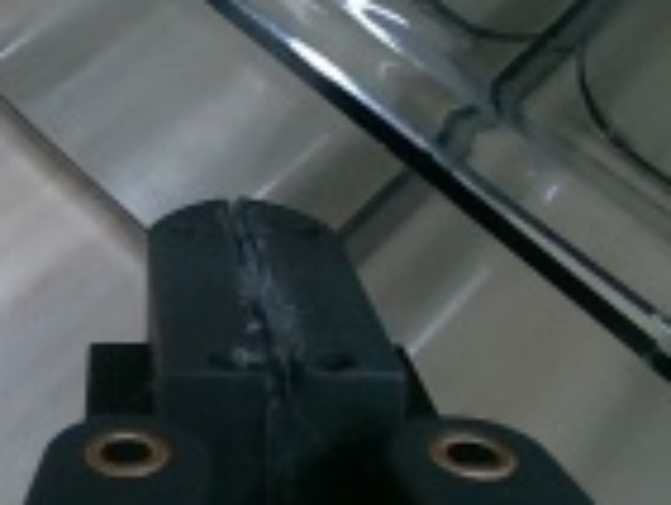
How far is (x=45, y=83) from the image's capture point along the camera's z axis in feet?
0.408

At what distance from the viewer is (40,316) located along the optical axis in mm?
120

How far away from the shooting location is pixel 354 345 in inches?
3.19

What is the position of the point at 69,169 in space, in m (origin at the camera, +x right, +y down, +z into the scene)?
(-0.035, -0.011, 0.130)

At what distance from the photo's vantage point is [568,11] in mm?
167

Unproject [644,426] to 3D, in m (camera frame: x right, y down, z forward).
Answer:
(0.031, 0.018, 0.116)

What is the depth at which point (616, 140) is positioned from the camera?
154 millimetres

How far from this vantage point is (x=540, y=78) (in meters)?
0.156

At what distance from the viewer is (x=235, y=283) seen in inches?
3.47

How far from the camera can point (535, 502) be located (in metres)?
0.070

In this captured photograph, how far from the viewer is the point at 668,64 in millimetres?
166
